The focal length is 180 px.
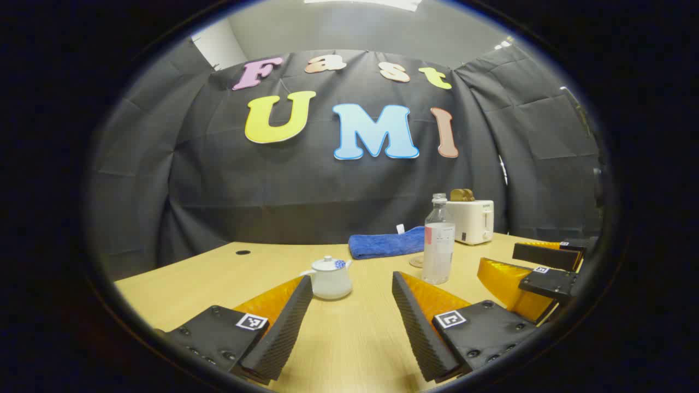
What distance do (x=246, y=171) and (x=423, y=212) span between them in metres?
0.756

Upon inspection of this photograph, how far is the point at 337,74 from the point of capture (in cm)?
68.0

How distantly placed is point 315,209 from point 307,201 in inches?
1.74

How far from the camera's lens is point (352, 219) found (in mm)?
656

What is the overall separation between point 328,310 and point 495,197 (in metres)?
0.957

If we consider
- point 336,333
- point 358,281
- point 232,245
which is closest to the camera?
point 336,333

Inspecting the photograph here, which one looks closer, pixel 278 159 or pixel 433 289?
pixel 433 289

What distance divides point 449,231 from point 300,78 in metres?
0.982

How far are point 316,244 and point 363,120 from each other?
0.610 m

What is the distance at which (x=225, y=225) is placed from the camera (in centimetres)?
61.3

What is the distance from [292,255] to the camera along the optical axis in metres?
0.508

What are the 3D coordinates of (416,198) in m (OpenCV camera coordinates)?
(0.270, -0.011, 0.672)

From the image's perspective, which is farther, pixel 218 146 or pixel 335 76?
pixel 335 76

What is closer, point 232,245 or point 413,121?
point 232,245

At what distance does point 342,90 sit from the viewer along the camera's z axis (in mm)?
677

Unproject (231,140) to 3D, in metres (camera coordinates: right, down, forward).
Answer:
(-0.538, -0.313, 0.615)

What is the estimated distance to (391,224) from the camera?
66.5 cm

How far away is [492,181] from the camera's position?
0.694 m

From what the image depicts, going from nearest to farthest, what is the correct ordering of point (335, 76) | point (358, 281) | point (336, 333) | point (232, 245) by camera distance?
point (336, 333), point (358, 281), point (232, 245), point (335, 76)

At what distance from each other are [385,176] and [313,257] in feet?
1.414

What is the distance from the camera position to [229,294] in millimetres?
228

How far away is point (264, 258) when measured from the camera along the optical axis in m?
0.460

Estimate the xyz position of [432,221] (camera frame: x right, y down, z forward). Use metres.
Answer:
(0.150, 0.041, 0.291)
